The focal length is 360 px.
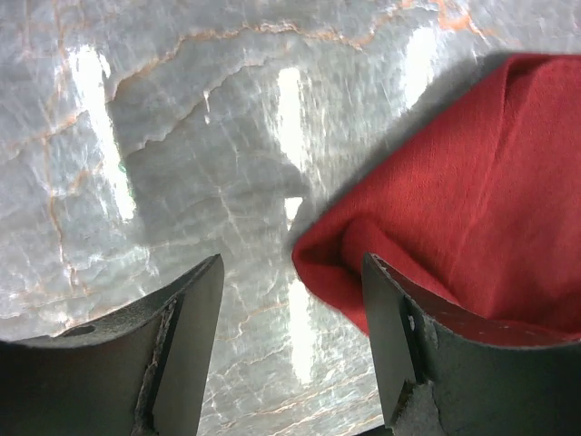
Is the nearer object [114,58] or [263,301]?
[114,58]

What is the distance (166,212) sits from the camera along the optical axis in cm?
15.6

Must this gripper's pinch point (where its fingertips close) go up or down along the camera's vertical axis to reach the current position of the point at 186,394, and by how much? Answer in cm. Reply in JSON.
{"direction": "down", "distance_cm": 3.1}

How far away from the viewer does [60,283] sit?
156 mm

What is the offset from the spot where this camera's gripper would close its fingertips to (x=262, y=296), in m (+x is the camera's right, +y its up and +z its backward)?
(-0.016, -0.024, -0.045)

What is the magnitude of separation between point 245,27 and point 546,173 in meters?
0.192

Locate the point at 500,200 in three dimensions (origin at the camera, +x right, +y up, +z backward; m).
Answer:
(0.123, 0.011, -0.211)

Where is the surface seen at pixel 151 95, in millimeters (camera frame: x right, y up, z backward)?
(-55, 47, -133)

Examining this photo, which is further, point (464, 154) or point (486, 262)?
point (486, 262)

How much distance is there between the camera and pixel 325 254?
189mm

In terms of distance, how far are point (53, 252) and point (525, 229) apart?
26.7cm

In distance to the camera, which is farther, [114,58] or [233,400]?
[233,400]

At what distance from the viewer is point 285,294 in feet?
0.651

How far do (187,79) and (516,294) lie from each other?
0.864ft

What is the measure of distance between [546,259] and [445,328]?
0.751 ft

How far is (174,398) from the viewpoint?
0.296ft

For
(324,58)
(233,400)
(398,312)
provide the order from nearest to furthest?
(398,312)
(324,58)
(233,400)

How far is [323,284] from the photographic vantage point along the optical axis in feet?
0.603

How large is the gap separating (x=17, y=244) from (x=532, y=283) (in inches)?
12.27

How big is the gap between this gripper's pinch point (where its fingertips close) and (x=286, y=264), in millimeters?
40

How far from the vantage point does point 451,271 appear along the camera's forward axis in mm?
223

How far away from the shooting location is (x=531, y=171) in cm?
20.7

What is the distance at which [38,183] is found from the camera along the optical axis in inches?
5.34

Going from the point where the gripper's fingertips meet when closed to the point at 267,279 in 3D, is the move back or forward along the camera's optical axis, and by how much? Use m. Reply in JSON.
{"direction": "forward", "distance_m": 0.041}

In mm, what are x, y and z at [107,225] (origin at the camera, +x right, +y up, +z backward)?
(-80, -3, -151)

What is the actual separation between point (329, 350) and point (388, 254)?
0.277ft

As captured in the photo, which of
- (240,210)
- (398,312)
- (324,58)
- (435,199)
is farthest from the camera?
(435,199)
